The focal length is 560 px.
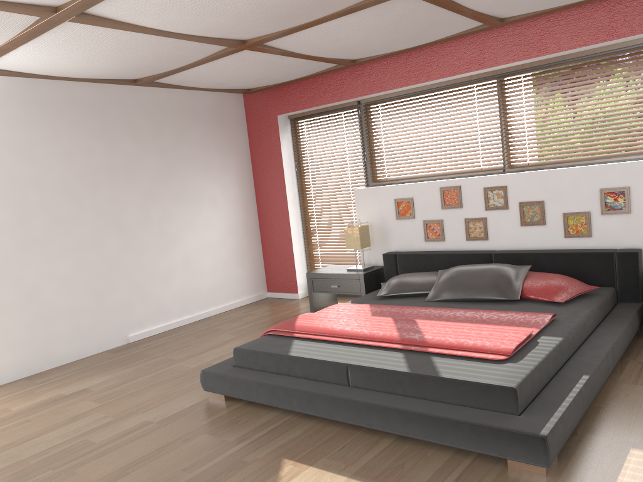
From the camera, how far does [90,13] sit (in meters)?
3.13

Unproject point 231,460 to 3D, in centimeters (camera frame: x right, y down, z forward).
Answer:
(-44, 108, 274)

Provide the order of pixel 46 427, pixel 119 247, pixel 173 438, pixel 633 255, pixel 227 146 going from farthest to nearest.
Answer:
pixel 227 146 > pixel 119 247 > pixel 633 255 > pixel 46 427 > pixel 173 438

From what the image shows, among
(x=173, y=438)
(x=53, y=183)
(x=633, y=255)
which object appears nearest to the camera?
(x=173, y=438)

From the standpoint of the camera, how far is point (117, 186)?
5235 mm

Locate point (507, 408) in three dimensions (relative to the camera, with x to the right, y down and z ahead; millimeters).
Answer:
(830, 748, 2490)

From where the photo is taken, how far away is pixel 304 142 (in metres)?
6.26

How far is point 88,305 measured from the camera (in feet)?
16.3

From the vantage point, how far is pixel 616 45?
13.9 ft

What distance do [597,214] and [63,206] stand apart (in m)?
4.39

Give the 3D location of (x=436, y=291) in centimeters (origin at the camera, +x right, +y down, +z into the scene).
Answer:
(89, 39, 428)

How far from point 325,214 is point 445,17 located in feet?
9.08

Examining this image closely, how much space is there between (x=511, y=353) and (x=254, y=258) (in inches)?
165

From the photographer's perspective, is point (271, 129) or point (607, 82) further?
point (271, 129)

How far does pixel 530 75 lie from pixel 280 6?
2.49 m

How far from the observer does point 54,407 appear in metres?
3.76

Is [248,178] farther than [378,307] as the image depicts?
Yes

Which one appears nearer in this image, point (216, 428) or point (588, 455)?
point (588, 455)

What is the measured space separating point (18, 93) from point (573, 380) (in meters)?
4.55

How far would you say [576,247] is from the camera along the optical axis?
4.39 meters

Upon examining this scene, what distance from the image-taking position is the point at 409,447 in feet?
8.76

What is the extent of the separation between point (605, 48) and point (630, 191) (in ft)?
3.72

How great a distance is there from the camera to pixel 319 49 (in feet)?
14.5
